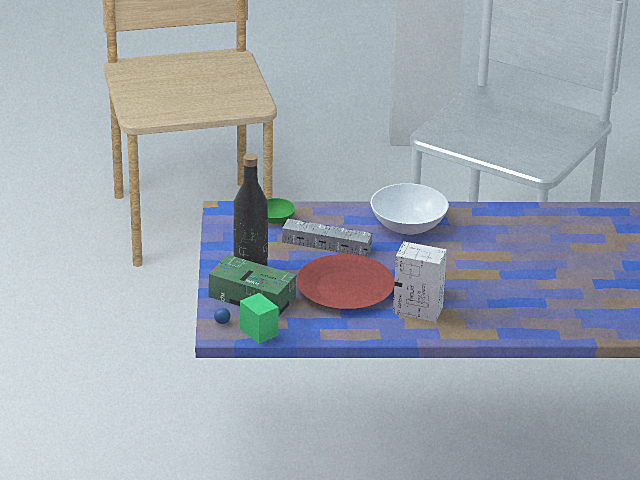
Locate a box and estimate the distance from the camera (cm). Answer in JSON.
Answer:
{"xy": [419, 281], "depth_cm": 389.2}

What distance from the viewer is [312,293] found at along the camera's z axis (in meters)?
3.998

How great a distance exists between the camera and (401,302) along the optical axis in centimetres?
393.5

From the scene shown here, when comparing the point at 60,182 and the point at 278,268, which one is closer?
the point at 278,268

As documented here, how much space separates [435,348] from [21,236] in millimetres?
1850

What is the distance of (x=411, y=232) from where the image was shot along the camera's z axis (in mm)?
4192

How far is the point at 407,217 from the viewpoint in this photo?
14.067 feet

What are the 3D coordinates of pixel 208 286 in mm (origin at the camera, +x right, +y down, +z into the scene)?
(-245, 102, 3983)

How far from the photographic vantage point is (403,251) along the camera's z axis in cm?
389.0

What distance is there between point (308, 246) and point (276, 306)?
14.29 inches

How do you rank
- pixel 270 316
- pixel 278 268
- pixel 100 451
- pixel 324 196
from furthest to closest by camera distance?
pixel 324 196 → pixel 100 451 → pixel 278 268 → pixel 270 316

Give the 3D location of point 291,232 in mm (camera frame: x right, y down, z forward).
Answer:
(-66, -17, 4170)

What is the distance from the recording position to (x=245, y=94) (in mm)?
5105

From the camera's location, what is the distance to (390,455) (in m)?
4.496

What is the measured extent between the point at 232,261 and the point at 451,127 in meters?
1.164

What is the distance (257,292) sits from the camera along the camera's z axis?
392.6 centimetres

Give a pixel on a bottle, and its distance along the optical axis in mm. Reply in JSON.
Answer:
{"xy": [251, 216], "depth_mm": 3959}

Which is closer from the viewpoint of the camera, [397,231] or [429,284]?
[429,284]

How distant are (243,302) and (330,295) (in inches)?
9.49
